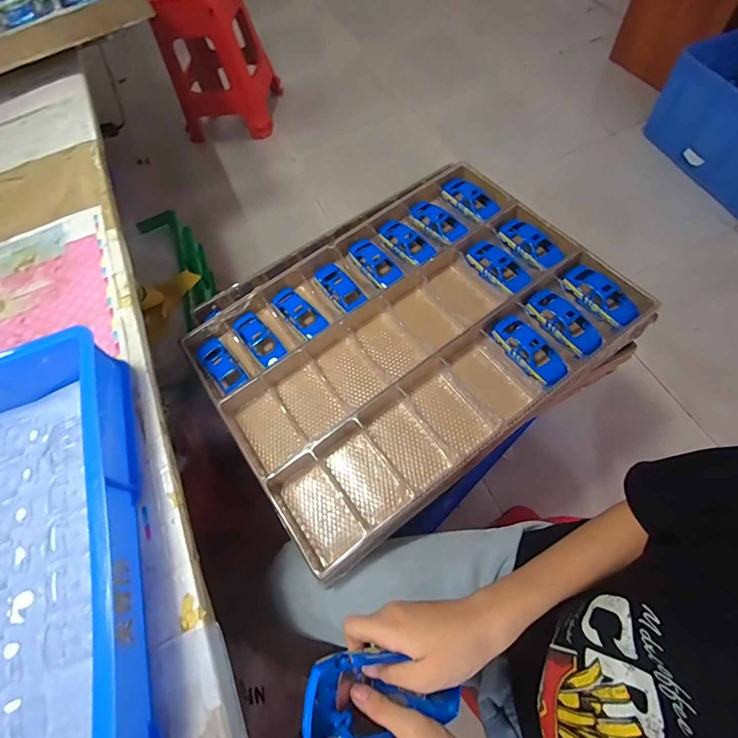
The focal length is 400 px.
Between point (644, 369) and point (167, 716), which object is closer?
point (167, 716)

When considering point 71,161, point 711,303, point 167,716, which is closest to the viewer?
point 167,716

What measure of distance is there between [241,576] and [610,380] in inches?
44.54

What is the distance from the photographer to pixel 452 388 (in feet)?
2.093

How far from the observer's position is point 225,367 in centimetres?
67.1

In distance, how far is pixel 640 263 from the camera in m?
1.804

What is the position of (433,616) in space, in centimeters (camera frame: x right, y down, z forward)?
(5.1, 19.5, 31.4)

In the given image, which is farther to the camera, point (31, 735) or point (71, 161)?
point (71, 161)

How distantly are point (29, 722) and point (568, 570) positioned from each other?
1.552ft

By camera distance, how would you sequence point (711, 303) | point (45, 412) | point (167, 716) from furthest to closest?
point (711, 303)
point (45, 412)
point (167, 716)

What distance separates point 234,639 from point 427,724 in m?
0.633

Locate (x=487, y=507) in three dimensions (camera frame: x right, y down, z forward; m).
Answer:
(0.322, 0.378, 1.084)

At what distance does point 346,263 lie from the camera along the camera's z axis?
0.742m

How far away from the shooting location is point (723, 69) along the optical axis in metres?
1.398

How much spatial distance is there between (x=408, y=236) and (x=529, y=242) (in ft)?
0.711

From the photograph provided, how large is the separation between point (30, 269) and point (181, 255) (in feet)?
1.637

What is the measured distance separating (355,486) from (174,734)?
1.066ft

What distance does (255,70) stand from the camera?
1.742m

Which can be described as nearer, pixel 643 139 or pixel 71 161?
pixel 71 161

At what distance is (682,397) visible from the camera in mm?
1154

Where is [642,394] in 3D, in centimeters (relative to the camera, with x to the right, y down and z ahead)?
(80.4, 7.4, 117.0)

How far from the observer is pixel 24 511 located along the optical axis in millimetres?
417

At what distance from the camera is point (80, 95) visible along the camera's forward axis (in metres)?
0.771
